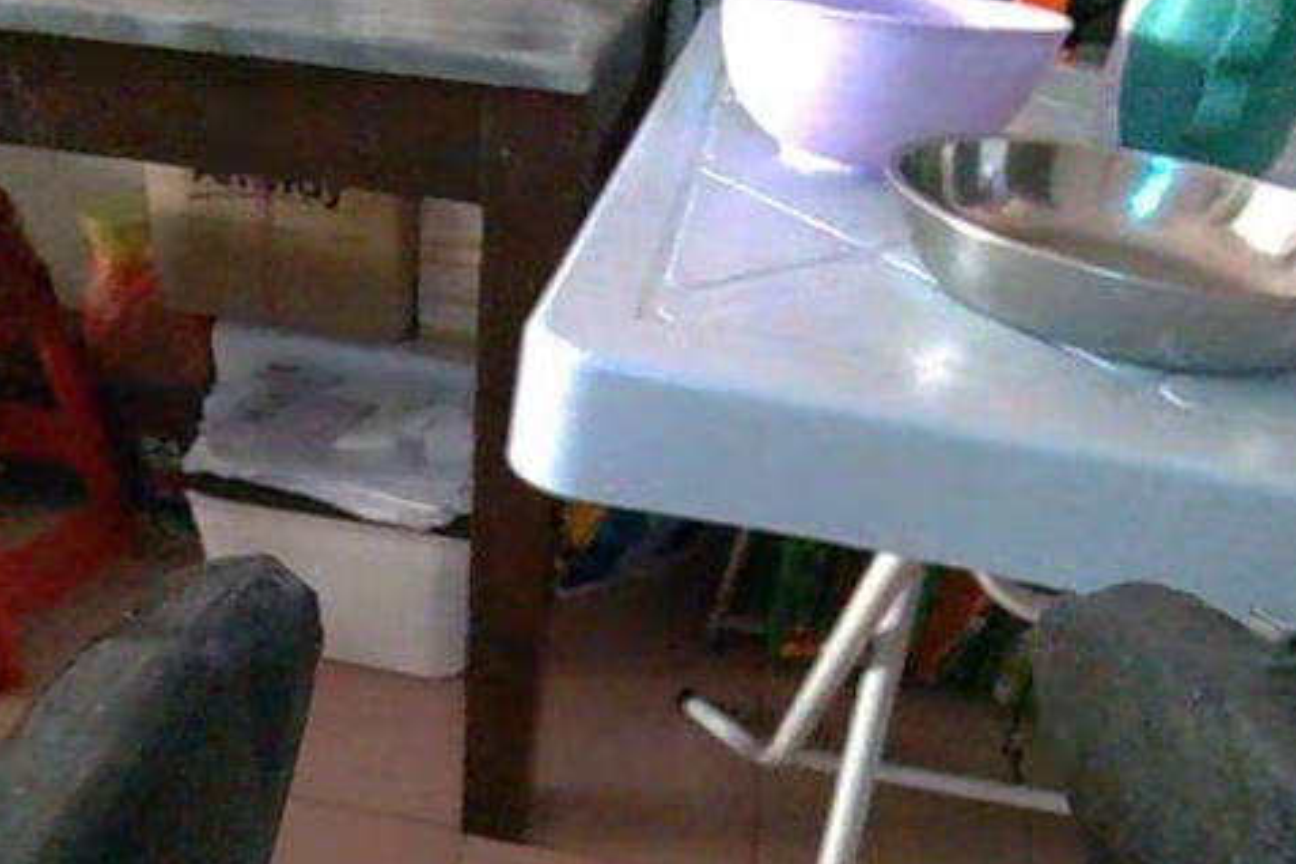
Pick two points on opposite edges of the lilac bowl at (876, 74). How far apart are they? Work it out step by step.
Actual size ≈ 12.5 cm
Edge pixels: (727, 65), (1036, 84)
Apparent size = √((1036 - 727)² + (84 - 65)²) = 310 px
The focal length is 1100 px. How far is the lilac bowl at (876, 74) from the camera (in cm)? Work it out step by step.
Distance from the camera = focal length × actual size / apparent size = 1100 × 12.5 / 310 = 44.4 cm
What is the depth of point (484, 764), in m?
1.00
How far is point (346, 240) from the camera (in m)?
1.20
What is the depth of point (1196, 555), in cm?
26.2
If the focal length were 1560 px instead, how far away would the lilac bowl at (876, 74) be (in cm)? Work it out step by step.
Distance from the camera = focal length × actual size / apparent size = 1560 × 12.5 / 310 = 62.9 cm
